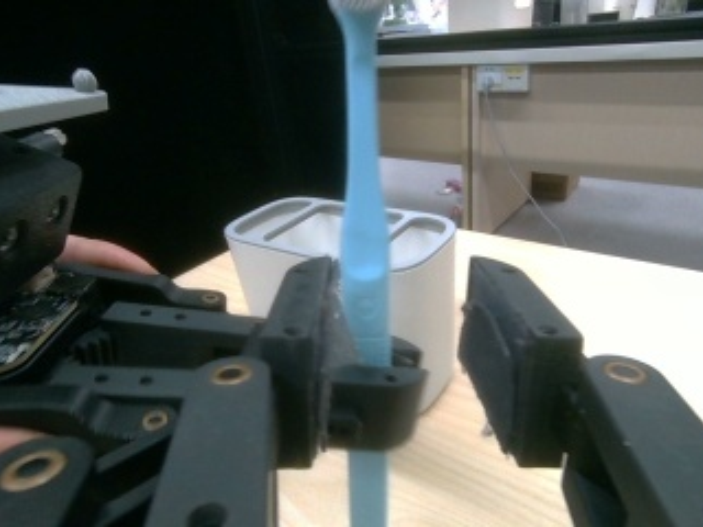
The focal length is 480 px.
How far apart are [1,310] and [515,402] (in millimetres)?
127

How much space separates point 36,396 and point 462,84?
5.422 feet

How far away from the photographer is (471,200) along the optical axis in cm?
178.9

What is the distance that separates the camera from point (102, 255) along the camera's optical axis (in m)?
0.159

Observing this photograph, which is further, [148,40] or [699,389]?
[148,40]

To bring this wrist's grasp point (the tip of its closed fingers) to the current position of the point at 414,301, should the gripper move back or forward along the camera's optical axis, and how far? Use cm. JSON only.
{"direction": "forward", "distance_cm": 15.2}

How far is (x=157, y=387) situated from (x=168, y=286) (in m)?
0.050

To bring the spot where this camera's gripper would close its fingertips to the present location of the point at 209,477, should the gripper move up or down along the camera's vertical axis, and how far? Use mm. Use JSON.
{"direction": "down", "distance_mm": 17}

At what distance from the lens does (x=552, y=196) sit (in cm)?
221.5

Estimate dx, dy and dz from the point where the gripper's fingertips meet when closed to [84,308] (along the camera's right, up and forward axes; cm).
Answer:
(-8.5, -0.6, 2.3)

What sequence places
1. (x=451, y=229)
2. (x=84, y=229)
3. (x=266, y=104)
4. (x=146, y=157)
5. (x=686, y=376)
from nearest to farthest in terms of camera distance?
(x=451, y=229) < (x=686, y=376) < (x=84, y=229) < (x=146, y=157) < (x=266, y=104)

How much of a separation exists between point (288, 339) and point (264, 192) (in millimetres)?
1401

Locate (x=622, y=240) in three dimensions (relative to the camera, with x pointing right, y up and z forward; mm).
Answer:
(1045, 89, 1817)

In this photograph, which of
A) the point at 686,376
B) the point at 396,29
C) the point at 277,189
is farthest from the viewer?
the point at 396,29

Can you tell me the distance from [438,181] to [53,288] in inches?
96.56

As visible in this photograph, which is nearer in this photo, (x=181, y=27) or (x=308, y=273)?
(x=308, y=273)

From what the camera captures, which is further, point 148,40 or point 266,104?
point 266,104

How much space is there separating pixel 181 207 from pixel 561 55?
1084 mm

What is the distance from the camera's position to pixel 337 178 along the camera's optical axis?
1.475m

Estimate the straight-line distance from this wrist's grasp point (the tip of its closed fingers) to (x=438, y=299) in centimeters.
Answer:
17.2

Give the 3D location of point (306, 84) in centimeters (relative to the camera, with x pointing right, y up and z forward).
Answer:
(-12.4, 49.6, 132.3)

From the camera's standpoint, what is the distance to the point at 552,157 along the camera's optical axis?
1.547 meters

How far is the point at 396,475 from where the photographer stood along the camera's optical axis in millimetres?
266

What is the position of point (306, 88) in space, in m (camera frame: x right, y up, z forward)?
(-0.125, 0.486, 1.328)

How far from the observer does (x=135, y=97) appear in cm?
107.8

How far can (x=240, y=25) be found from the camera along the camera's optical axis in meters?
1.246

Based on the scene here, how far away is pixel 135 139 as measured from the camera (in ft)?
3.587
